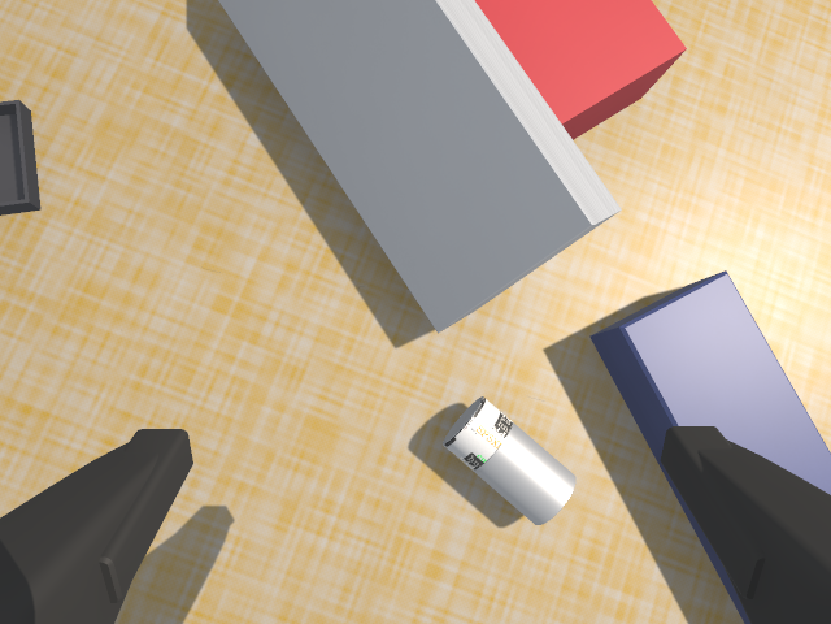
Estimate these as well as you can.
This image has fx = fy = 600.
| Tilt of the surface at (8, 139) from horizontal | 0° |
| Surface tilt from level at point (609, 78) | 0° |
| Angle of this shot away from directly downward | 11° |
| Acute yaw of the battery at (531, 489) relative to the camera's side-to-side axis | 40° |
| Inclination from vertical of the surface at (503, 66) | 49° |
